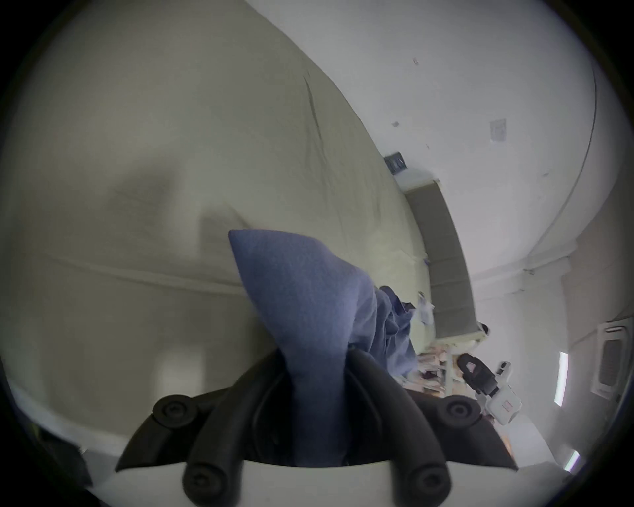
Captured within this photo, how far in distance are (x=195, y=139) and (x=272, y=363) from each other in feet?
0.599

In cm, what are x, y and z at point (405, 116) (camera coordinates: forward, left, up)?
(86.8, -54.1, 85.4)

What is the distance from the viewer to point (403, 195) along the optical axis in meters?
1.195

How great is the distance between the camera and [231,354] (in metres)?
0.116

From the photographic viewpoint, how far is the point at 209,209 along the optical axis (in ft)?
0.426

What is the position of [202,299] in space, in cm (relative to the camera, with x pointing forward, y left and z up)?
(11.2, 7.9, -3.1)

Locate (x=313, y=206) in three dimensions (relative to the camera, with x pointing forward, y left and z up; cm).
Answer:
(25.1, 0.5, 6.5)

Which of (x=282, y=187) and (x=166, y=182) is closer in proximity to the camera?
(x=166, y=182)

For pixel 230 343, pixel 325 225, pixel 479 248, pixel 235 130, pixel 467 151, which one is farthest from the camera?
pixel 479 248

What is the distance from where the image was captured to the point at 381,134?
1018 mm

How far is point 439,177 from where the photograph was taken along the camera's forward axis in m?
1.290

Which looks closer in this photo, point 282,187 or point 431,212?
point 282,187

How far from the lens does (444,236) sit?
3.584 ft

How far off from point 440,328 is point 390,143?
1.241 metres

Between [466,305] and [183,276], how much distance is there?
126.4cm

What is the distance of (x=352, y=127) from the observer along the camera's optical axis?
1.965 feet

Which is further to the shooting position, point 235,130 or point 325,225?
point 325,225

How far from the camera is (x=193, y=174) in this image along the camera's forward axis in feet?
0.399

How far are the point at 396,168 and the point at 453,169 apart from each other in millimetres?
531

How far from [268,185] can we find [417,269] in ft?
2.968

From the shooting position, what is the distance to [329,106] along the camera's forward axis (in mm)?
461

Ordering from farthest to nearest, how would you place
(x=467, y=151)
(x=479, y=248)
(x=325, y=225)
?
(x=479, y=248)
(x=467, y=151)
(x=325, y=225)

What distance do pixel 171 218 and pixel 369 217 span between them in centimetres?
40.7
